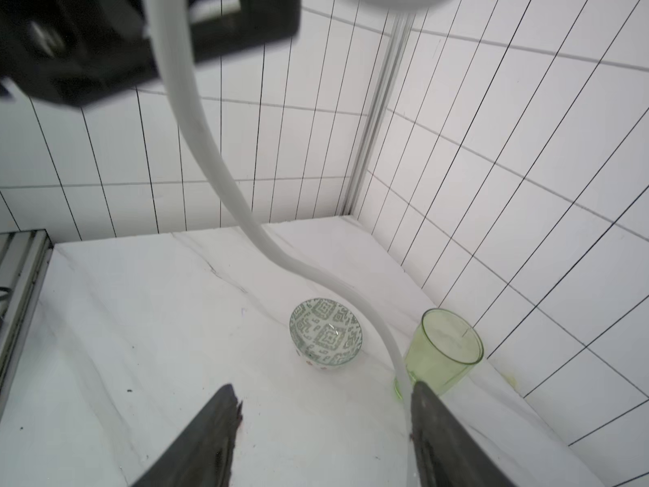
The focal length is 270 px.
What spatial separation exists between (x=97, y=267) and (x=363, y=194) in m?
0.65

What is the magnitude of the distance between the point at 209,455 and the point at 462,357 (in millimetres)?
390

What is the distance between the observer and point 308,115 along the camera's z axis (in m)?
0.64

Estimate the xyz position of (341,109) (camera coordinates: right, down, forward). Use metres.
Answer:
(0.042, -0.308, 0.673)

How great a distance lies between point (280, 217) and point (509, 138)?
1.791 ft

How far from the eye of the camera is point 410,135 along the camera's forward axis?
66.0cm

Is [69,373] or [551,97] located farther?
[551,97]

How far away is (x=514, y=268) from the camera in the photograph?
0.49 metres

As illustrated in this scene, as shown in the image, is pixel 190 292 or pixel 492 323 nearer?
pixel 190 292

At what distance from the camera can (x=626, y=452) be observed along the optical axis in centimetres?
38.9

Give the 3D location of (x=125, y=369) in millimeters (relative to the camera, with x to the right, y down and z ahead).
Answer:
(-273, 161, 369)

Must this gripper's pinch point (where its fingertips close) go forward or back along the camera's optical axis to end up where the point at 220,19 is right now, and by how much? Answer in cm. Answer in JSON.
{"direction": "back", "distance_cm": 2.1}

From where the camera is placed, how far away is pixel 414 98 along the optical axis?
63.9cm

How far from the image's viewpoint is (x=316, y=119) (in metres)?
0.66

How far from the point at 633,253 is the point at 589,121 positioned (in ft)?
0.59

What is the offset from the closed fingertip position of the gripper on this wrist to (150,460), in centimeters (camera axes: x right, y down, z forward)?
(-19.7, 17.8, 21.1)

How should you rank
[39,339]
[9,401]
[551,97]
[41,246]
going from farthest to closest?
[41,246] > [551,97] > [39,339] > [9,401]

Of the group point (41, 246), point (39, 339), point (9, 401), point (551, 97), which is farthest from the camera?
point (41, 246)

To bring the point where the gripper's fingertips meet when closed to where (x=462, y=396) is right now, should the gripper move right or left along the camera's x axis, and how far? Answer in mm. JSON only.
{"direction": "right", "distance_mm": 235}

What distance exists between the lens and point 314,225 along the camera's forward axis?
760mm

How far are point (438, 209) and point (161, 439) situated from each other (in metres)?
0.61

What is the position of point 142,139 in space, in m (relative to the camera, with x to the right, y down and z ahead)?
(-0.346, -0.184, 0.513)

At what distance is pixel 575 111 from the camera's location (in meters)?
0.40

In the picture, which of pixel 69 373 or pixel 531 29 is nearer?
pixel 69 373

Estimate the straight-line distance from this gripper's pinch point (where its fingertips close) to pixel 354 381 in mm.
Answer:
380

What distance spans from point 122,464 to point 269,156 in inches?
21.96

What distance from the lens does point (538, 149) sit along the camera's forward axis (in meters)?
0.44
